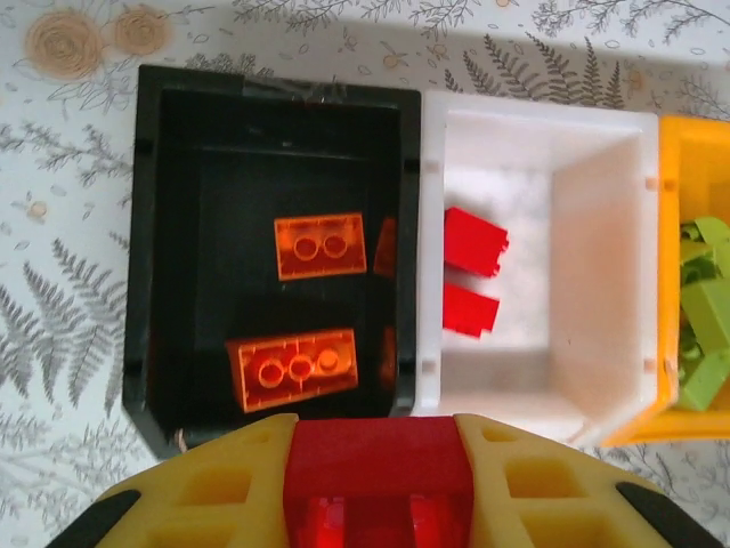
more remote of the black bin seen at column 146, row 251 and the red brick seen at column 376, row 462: black bin
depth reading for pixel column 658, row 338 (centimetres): 21
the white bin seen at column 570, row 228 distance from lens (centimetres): 26
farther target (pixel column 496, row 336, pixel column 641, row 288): pixel column 496, row 336
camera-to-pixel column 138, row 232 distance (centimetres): 18
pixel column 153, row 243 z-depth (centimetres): 18
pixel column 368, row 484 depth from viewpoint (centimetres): 7
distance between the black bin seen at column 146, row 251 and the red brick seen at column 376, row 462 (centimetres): 14
